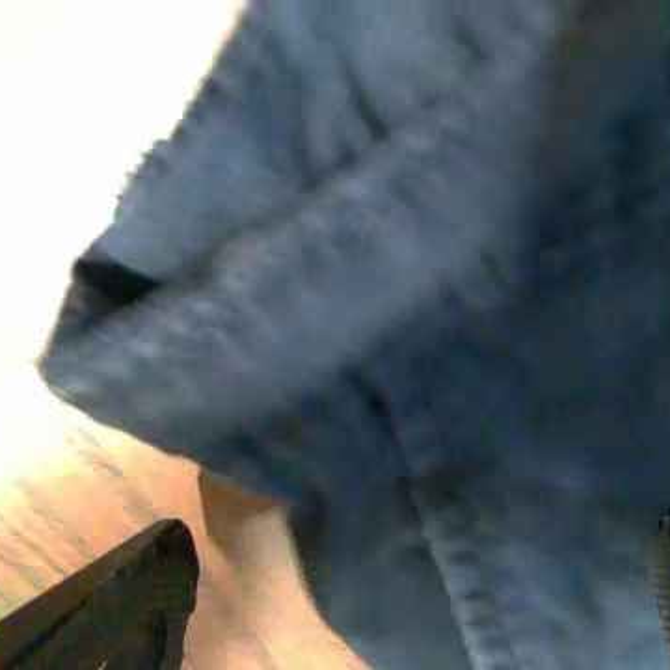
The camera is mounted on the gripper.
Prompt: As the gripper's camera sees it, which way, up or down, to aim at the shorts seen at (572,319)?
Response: Up

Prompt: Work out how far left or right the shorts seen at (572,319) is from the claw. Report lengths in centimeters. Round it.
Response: Right by 2 centimetres

